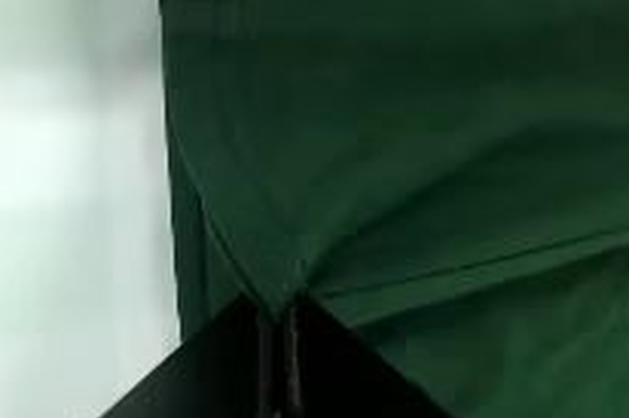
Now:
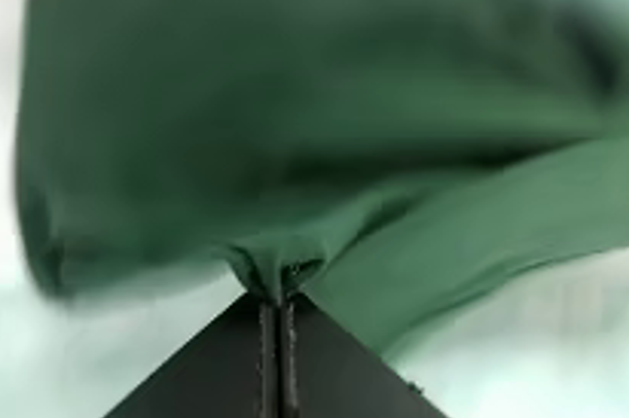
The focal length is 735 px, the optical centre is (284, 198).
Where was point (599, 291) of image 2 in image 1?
out of view
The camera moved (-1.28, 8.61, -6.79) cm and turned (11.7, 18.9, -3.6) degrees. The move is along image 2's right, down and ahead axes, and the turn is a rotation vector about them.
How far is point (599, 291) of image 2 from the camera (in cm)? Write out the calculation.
In image 1: out of view, so can't triangulate
Depth by eye ≈ 58.3 cm
